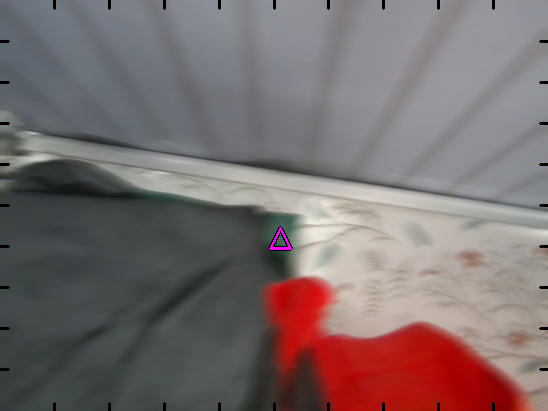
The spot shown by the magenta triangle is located 14.9 centimetres from the end effector's fingertips.
